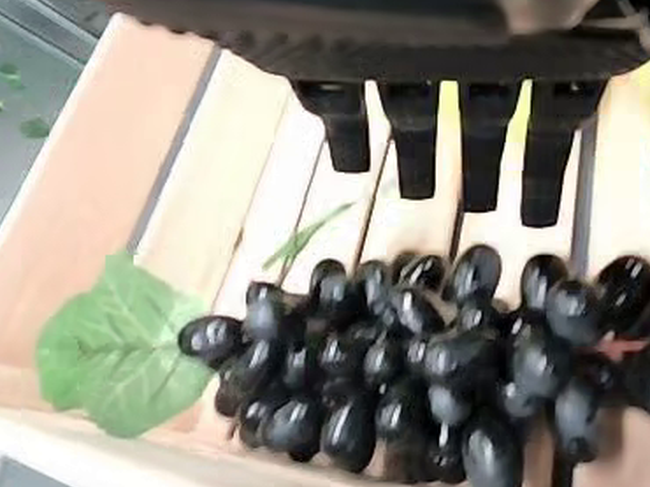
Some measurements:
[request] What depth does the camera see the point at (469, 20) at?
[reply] 59 millimeters
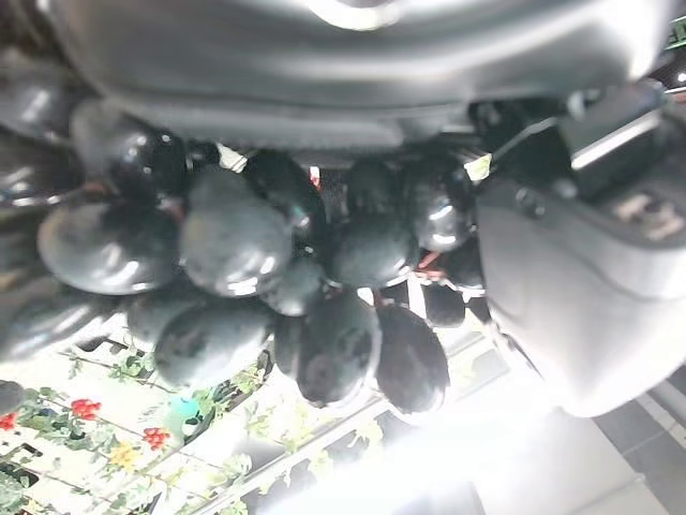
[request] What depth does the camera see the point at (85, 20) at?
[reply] 46 millimeters
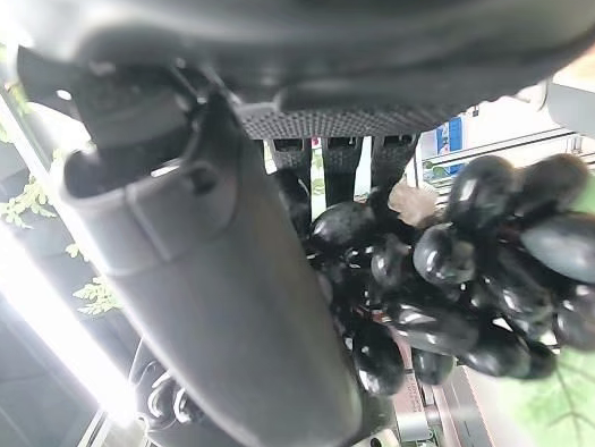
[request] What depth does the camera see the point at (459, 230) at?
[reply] 103 millimeters
